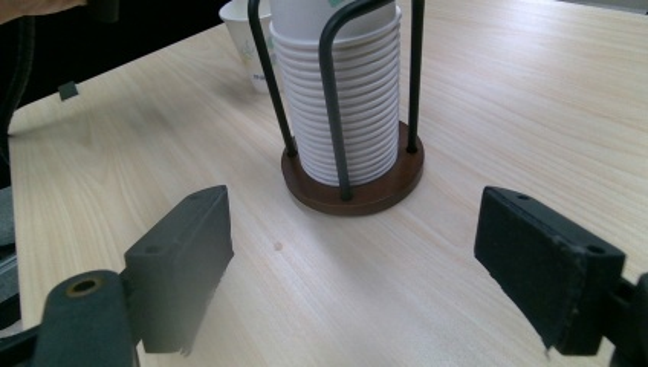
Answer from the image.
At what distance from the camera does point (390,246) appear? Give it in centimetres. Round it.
approximately 20cm

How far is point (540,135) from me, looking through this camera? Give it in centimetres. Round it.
approximately 25cm

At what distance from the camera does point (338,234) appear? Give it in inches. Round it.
approximately 8in

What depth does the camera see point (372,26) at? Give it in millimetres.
approximately 161mm

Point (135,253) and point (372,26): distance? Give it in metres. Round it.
approximately 0.15m

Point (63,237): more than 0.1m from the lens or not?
yes

